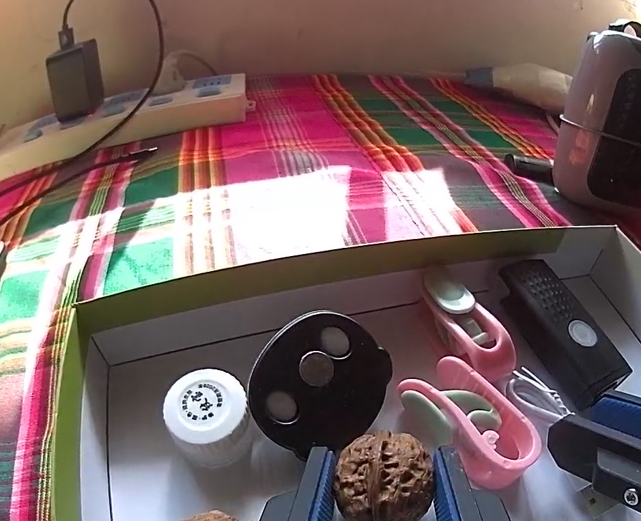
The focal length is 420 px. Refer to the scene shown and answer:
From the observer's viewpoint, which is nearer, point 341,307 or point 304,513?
point 304,513

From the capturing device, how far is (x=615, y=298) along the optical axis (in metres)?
0.18

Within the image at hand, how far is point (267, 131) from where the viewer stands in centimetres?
32.0

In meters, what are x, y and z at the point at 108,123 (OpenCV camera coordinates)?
(-0.177, -0.122, 0.309)

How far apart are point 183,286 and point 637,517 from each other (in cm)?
18.3

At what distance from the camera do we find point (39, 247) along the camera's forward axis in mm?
216

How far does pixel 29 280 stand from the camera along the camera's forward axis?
7.63 inches

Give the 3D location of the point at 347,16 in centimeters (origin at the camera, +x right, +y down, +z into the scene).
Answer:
(1.8, -27.9, 42.0)

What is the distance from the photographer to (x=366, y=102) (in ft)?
1.27

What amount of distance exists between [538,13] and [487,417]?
541 mm

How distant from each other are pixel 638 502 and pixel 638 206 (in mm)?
244

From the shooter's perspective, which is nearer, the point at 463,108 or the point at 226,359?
the point at 226,359

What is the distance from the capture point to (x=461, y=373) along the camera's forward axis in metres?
0.13

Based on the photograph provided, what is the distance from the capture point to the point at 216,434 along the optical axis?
0.11 metres

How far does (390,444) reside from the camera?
10.4 centimetres

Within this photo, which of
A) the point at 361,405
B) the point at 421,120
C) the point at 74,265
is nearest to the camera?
the point at 361,405

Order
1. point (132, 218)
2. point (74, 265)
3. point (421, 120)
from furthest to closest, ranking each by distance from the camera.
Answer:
point (421, 120)
point (132, 218)
point (74, 265)

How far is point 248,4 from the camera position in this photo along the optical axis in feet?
1.28

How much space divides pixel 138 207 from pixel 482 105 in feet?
1.17

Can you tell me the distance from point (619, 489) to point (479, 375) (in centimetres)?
6.0

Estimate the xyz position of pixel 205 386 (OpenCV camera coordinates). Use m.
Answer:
(-0.036, 0.037, 0.122)

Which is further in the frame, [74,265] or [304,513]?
[74,265]

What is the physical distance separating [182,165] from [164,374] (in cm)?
17.1
